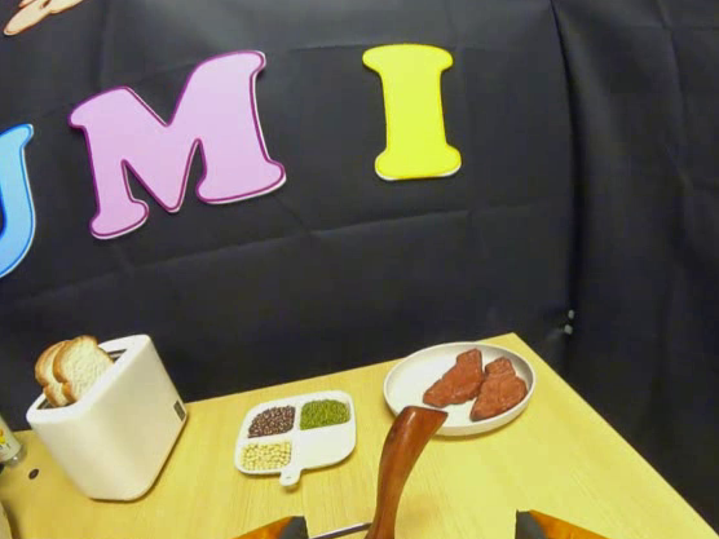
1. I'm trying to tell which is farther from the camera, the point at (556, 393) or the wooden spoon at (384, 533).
The point at (556, 393) is farther.
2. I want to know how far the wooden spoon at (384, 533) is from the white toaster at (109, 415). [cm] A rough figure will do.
About 37 cm, straight-line.
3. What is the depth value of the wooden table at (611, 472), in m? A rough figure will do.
Looks like 0.32 m.
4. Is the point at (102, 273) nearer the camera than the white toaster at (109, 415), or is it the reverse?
The closer one is the white toaster at (109, 415).
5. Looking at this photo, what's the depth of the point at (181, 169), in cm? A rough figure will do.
65 cm or so.
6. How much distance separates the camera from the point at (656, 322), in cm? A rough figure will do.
I'd estimate 66 cm.
